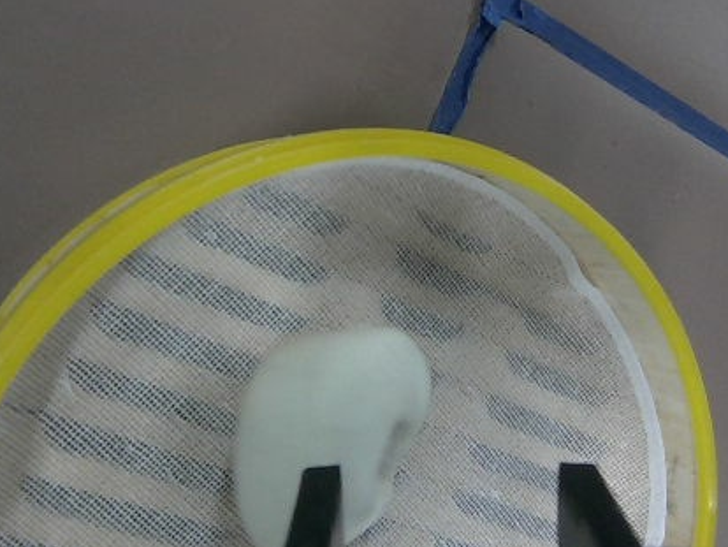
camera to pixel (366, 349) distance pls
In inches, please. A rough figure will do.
The camera is 9 inches from pixel (366, 349).
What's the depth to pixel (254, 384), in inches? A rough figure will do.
The depth is 9 inches.
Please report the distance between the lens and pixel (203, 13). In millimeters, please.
Looks like 242 millimeters.
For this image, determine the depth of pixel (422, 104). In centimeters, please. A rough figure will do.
Pixel (422, 104) sits about 27 centimeters away.
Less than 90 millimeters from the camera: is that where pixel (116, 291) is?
Nope.
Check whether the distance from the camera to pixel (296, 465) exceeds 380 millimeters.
Nope.
